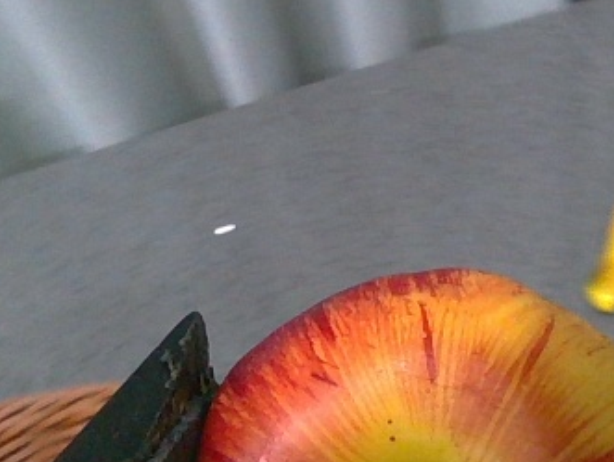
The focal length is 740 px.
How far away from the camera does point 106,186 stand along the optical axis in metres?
0.468

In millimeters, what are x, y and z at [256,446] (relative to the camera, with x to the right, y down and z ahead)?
(-5, 23, 83)

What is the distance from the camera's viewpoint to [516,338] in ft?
0.272

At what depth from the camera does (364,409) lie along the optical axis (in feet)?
0.268

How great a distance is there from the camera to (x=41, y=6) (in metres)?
0.416

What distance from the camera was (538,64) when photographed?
1.496ft

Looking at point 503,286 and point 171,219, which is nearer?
point 503,286

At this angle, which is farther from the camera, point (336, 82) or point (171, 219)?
point (336, 82)

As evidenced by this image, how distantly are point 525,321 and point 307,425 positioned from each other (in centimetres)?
2.7

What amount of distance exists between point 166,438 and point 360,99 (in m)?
0.411

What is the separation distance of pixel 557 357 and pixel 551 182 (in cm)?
32.9

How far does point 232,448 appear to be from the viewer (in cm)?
8.5

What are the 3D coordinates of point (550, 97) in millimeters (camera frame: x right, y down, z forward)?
(147, -80, 435)

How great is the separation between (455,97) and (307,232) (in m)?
0.133

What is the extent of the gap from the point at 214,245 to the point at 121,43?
15.1 cm

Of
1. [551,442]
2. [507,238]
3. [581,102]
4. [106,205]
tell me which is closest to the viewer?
[551,442]

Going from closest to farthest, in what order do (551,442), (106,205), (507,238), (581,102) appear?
(551,442) < (507,238) < (581,102) < (106,205)

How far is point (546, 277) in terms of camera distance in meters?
0.355

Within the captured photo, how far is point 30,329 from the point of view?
0.403 meters

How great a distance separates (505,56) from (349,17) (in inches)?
4.12

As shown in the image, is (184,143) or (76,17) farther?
(184,143)

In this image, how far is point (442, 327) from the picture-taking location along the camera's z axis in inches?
3.32

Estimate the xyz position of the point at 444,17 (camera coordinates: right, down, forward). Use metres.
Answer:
(0.097, -0.151, 0.509)
